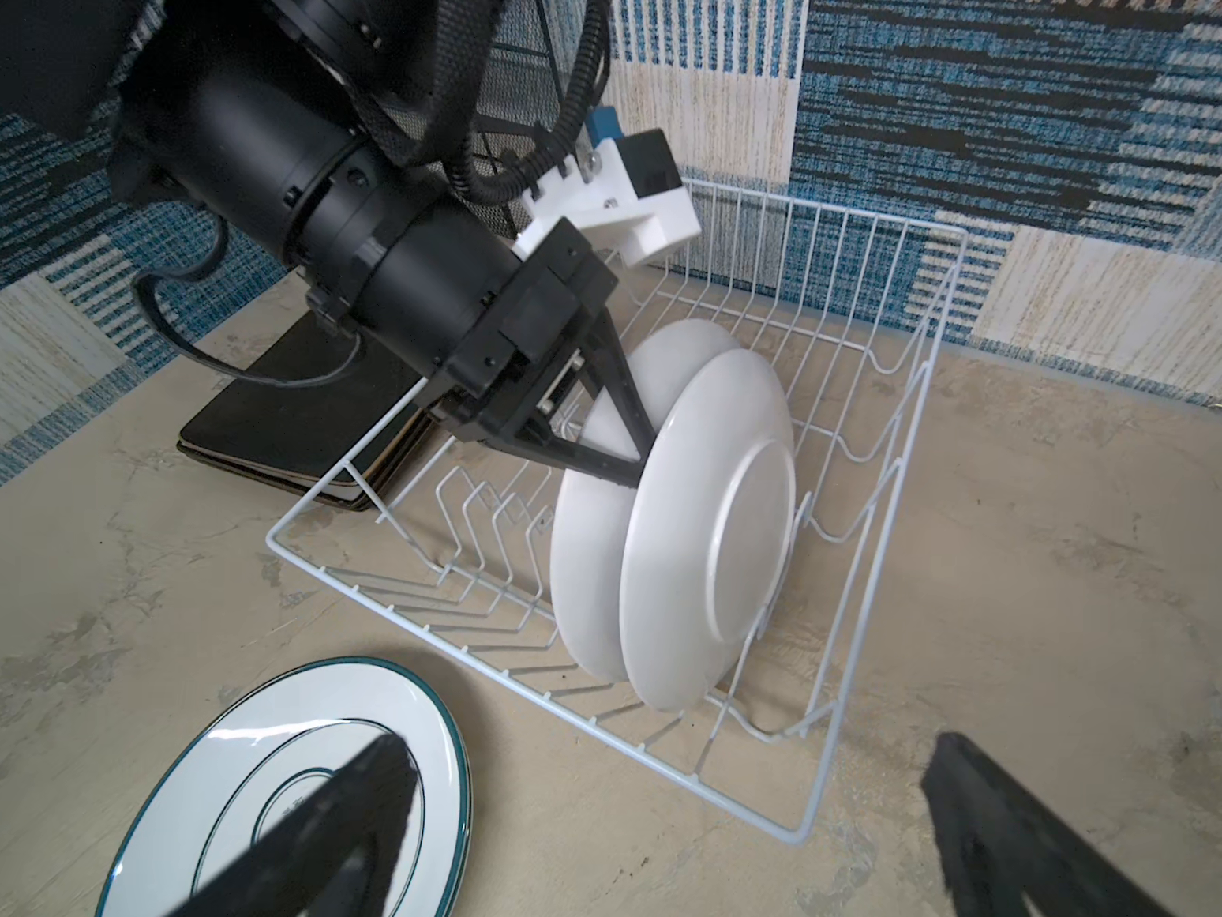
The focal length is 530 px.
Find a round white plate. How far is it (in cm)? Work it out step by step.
Location: (713, 511)
Edge pixels: (667, 711), (751, 352)
Size in the image = sqrt((751 - 667)**2 + (711 - 352)**2) = 369 px
True size ~ 18.2 cm
Distance = focal length * true size / size in the image = 530 * 18.2 / 369 = 26.1 cm
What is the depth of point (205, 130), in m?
0.144
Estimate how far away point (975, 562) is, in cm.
40.1
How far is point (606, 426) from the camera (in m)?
0.235
